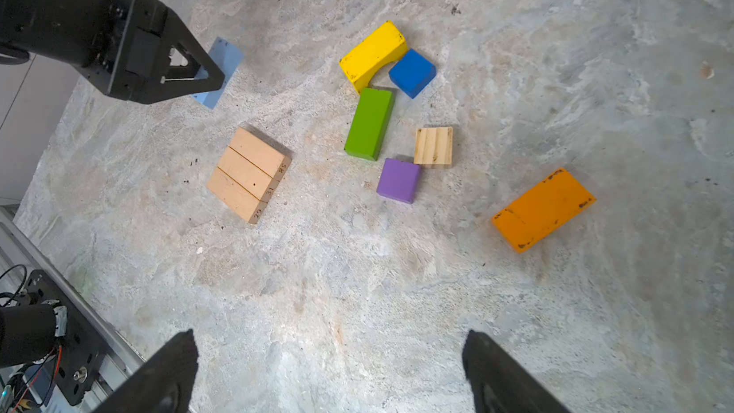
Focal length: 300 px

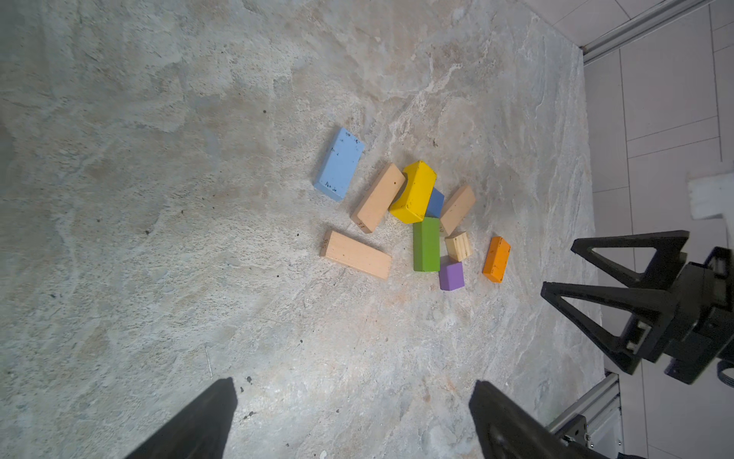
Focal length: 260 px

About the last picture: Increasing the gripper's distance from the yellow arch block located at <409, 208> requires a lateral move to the left.
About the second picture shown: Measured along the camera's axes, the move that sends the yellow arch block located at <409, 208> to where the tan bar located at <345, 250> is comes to 6.7 centimetres to the left, 4.2 centimetres down and 2.3 centimetres back.
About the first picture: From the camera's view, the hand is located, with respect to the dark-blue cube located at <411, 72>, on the left.
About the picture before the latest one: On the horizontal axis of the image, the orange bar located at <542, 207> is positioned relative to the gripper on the right.
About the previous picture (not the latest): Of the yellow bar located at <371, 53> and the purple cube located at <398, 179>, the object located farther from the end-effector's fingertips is the yellow bar.
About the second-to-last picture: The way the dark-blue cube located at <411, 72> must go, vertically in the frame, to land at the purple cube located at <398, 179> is down.
